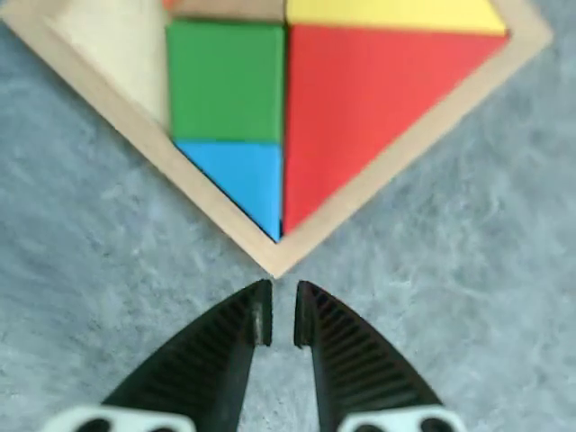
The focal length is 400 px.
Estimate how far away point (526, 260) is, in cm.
15.6
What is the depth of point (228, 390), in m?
0.086
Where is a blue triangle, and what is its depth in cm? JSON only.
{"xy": [245, 170], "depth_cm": 13.3}
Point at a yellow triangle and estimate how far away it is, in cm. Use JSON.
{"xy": [438, 15], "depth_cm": 12.3}
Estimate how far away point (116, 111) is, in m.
0.129
